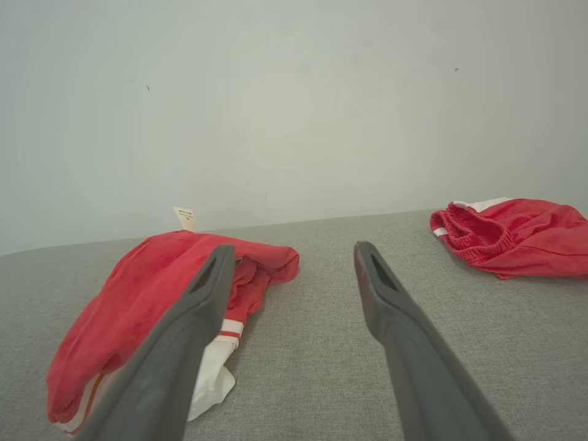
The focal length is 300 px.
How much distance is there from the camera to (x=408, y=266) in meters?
0.330

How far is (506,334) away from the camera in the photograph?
9.12 inches

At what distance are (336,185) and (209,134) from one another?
278 mm

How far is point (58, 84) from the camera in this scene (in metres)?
0.616

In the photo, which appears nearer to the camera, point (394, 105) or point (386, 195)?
point (394, 105)

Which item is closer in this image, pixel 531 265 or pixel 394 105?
pixel 531 265

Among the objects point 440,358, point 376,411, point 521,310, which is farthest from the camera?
point 521,310

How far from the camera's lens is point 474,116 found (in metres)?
0.560

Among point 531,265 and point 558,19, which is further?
point 558,19

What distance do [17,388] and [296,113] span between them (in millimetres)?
552

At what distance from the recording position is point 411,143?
589mm

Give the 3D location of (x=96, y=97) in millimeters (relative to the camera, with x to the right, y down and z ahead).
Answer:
(-392, -245, 616)

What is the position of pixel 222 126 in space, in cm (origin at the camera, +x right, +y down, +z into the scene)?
(-14.2, -18.7, 61.3)

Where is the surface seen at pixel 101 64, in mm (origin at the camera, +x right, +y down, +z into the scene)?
(-366, -299, 594)

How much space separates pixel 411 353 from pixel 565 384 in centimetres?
21.9

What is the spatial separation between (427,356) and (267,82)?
59.1 centimetres

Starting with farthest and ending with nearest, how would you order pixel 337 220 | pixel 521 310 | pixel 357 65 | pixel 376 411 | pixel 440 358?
pixel 357 65
pixel 337 220
pixel 521 310
pixel 376 411
pixel 440 358

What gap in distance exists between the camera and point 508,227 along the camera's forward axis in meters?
0.321

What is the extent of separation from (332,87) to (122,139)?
44.3 centimetres

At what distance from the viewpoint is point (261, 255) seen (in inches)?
11.20

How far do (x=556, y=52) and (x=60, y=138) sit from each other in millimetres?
976

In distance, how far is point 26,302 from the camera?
0.375 metres

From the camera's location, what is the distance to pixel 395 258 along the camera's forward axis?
347 mm
